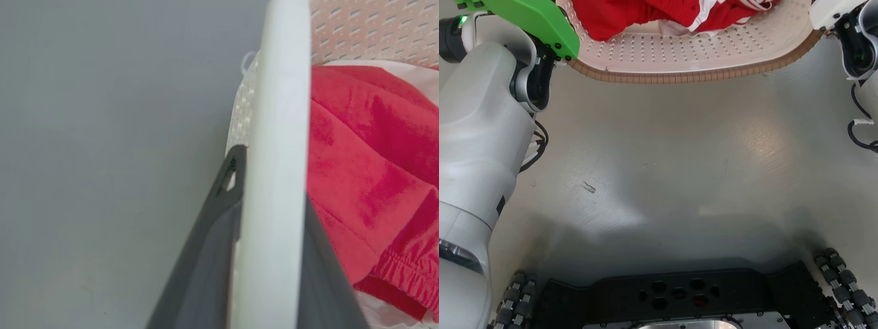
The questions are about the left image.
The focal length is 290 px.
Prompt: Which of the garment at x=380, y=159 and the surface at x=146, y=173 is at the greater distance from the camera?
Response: The surface at x=146, y=173, I'd say.

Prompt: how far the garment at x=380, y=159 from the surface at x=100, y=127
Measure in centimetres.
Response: About 17.4cm.

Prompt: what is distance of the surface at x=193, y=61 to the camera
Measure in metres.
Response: Looks like 0.220m.

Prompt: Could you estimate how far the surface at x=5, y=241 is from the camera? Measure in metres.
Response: 0.188m or so.

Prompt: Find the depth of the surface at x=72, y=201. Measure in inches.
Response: The surface at x=72, y=201 sits about 7.8in away.

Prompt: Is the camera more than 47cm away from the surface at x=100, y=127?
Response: no

